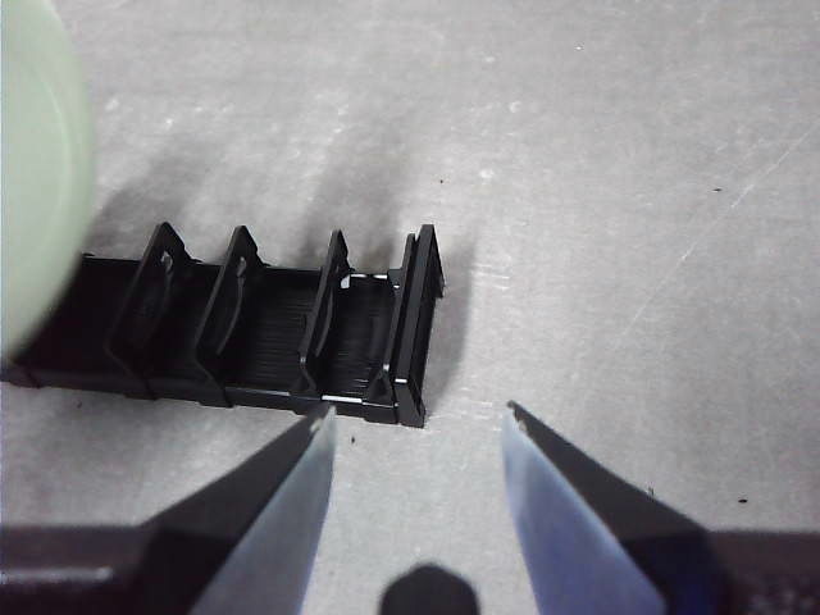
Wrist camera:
> I need the offset from my fingertips to the green plate at (39, 167) along my own left/right, up/down and forward/back axes.
16.8 cm to the left / 3.7 cm up / 15.6 cm forward
> hmm, the rack at (258, 332)... left of my hand or right?
Left
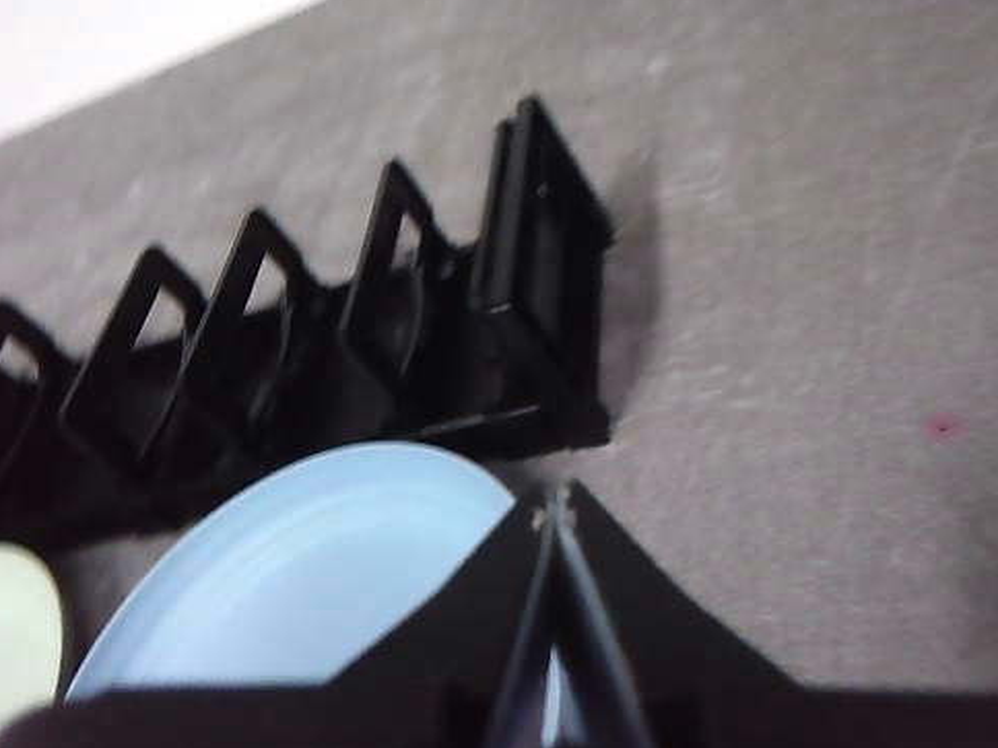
> I need the offset from my fingertips to the blue plate at (293, 575) along my own left/right, up/down and forward/back axes.
10.1 cm to the left / 14.5 cm down / 19.3 cm forward
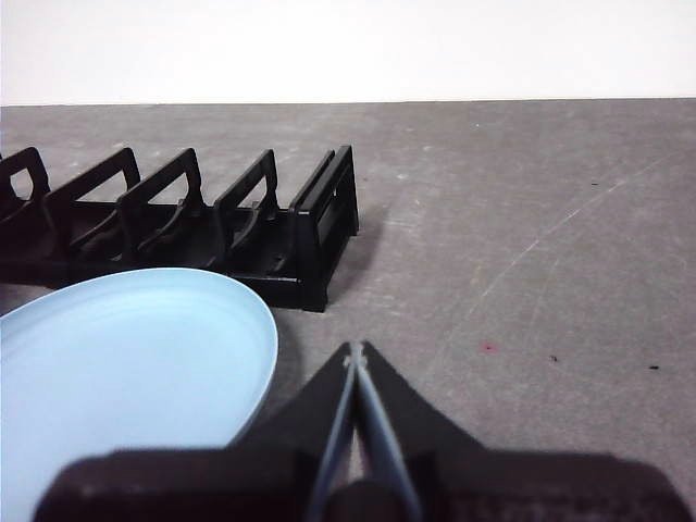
> I need the offset from my fingertips to the blue plate at (121, 381) along my own left/right, up/down and forward/back axes.
14.5 cm to the left / 10.7 cm down / 15.1 cm forward
